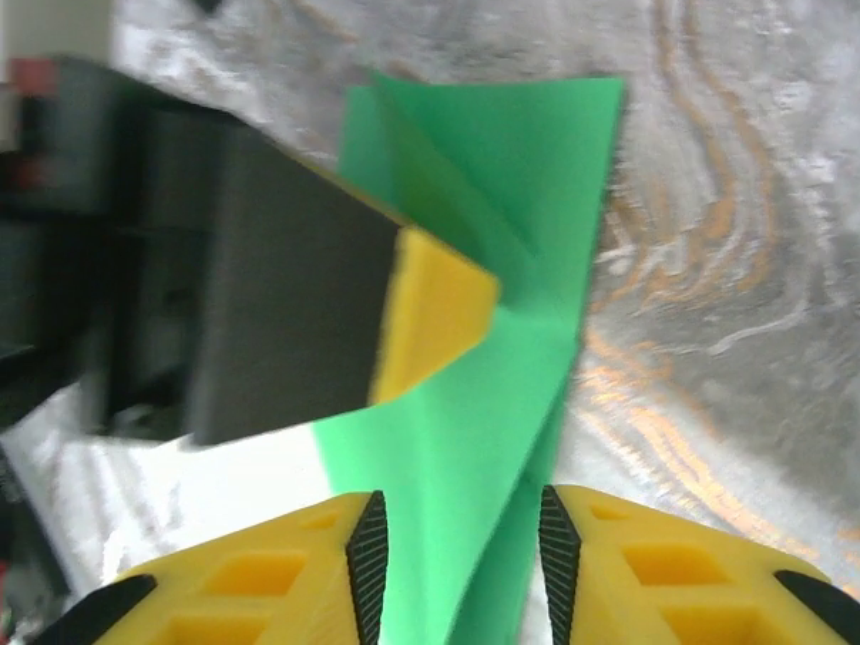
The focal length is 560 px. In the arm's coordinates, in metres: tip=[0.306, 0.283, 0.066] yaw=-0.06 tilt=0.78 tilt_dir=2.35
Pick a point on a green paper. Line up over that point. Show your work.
Green paper: pixel (494, 167)
Where the gripper would land: (587, 455)
Error right in the image ≈ -0.022 m
Error up in the image ≈ 0.074 m
Image right, in the arm's axes = (cos(yaw), sin(yaw)) = (cos(-0.06), sin(-0.06)) = (0.998, -0.060)
Image up, in the arm's axes = (-sin(yaw), cos(yaw)) = (0.060, 0.998)
Move = error right · image right + error up · image up = -0.022 · (0.998, -0.060) + 0.074 · (0.060, 0.998) = (-0.018, 0.075) m
New position = tip + move = (0.306, 0.283) + (-0.018, 0.075) = (0.288, 0.358) m
Length of the move = √((-0.018)² + 0.075²) = 0.077 m
Lined up before the move (within 0.02 m)? 0.077 ≥ 0.02, so no
